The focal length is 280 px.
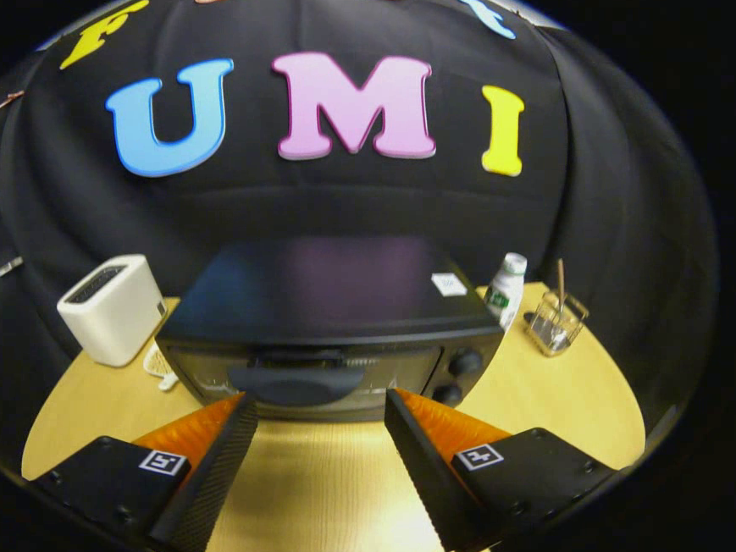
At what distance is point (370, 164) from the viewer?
25.02 inches

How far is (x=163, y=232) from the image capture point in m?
0.584

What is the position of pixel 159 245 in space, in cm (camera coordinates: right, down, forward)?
(-55.9, -10.0, 59.7)

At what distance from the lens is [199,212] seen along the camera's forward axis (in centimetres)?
58.9

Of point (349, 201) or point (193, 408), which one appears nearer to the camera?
point (193, 408)

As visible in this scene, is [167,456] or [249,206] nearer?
[167,456]

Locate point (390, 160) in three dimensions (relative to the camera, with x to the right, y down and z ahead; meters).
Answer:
(0.067, -0.330, 0.640)

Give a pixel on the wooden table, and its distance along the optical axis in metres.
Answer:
[315, 483], 0.211 metres

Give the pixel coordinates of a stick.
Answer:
[561, 280]

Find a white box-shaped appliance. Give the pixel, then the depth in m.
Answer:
[113,307], 0.296 m

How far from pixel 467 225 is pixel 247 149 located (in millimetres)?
641

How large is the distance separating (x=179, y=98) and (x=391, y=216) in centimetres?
66.7

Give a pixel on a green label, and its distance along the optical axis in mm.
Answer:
[499,301], 409 mm

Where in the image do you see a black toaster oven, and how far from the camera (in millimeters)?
(323, 305), 239 millimeters

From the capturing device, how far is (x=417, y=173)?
67.0cm

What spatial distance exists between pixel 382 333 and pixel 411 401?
0.274 ft

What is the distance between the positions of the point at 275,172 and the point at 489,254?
2.277 feet

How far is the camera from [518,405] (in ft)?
1.000

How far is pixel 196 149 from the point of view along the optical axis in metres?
0.510

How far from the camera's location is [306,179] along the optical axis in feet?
2.038

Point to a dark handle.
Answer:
[296, 383]

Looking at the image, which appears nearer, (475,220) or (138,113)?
(138,113)

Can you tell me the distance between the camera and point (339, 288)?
26.6 centimetres
